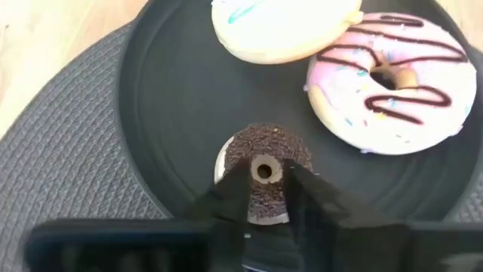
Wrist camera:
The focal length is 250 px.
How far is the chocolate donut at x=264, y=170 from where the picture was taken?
109mm
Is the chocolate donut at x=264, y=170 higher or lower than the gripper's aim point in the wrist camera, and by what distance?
3mm up
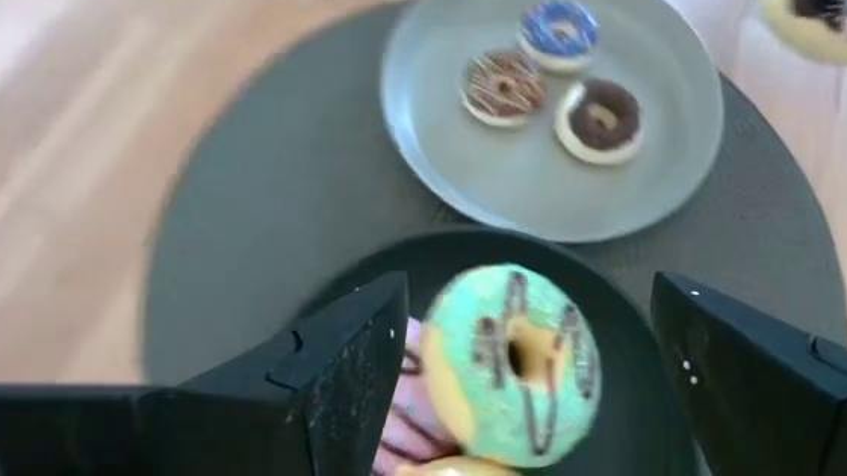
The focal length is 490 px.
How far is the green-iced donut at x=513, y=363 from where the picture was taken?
195mm
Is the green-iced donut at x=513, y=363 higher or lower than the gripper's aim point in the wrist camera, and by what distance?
69mm down
